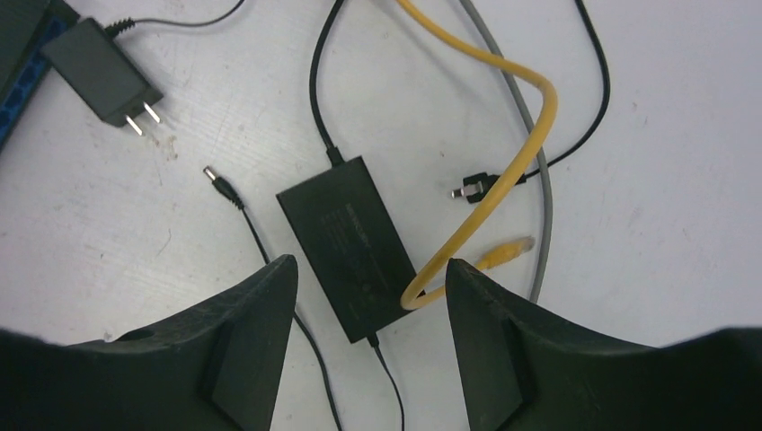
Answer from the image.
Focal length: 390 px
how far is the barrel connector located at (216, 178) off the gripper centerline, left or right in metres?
Left by 0.102 metres

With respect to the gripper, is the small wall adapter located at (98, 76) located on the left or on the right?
Left

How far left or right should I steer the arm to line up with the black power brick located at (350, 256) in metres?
Left by 0.014 metres

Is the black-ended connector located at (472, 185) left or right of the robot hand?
Right

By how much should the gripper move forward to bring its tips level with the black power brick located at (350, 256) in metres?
0.053 metres

